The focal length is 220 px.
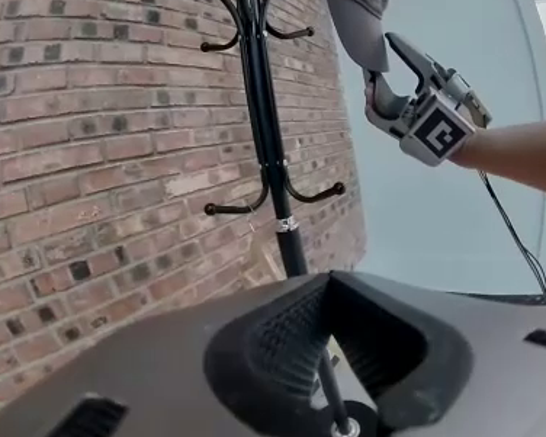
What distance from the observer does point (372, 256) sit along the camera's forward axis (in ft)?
4.997

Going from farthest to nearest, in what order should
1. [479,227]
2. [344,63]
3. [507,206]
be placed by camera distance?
1. [344,63]
2. [479,227]
3. [507,206]

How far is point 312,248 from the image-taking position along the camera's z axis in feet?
3.475

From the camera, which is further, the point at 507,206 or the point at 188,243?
the point at 507,206

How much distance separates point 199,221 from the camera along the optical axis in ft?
2.197

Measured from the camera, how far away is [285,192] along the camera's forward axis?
444 mm

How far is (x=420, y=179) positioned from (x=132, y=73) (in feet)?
4.511

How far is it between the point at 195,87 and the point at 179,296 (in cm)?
60.5

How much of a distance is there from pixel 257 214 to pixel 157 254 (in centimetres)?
35.2

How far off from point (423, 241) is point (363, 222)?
419 mm

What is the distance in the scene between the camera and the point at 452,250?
1.086 meters

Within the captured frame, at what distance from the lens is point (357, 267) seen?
55.56 inches

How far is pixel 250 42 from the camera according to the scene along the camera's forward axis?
0.327 metres

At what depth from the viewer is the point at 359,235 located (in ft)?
4.598

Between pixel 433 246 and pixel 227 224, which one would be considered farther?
pixel 433 246

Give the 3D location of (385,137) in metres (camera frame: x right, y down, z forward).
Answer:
(0.657, -0.469, 1.117)

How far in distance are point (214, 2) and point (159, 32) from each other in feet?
0.854

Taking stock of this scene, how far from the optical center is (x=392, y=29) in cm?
80.9

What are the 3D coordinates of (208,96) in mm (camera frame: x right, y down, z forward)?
(-218, -365, 626)

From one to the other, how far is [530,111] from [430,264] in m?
1.102

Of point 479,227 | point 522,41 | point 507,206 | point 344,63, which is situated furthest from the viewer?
point 344,63

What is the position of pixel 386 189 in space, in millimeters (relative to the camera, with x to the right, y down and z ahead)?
(706, -162, 1245)
